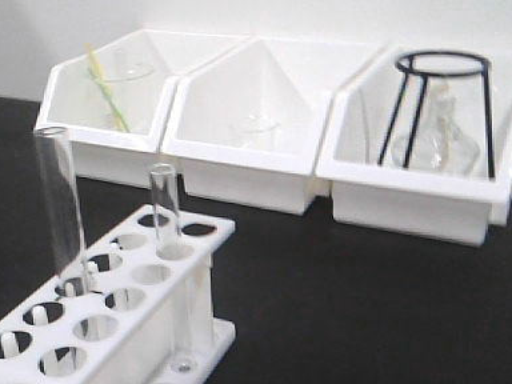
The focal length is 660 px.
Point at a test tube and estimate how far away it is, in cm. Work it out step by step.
Pixel: (50, 139)
Edge pixels: (50, 126), (75, 295)
Apparent size = sqrt((75 - 50)**2 + (295 - 126)**2) = 171 px
Actual size ~ 9.2 cm
Depth = focal length * actual size / apparent size = 660 * 9.2 / 171 = 35.5 cm
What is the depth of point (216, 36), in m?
0.821
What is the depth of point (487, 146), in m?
0.624
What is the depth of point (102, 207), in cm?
70.8
